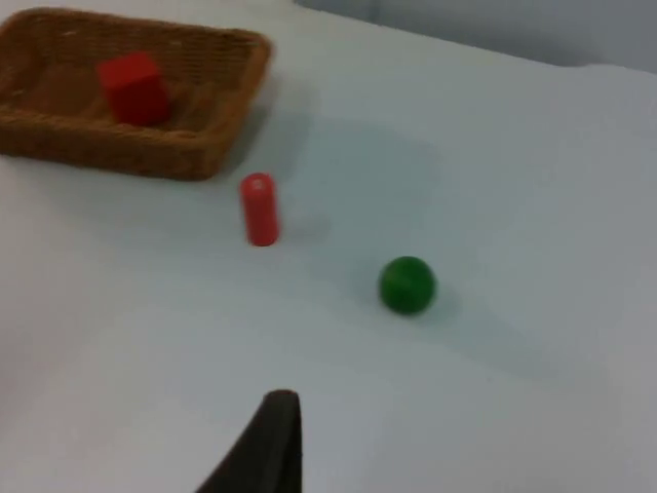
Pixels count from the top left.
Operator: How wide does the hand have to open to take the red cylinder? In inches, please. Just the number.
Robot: 1.0
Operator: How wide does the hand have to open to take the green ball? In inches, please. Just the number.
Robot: 1.7
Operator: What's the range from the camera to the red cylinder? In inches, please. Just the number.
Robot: 19.2
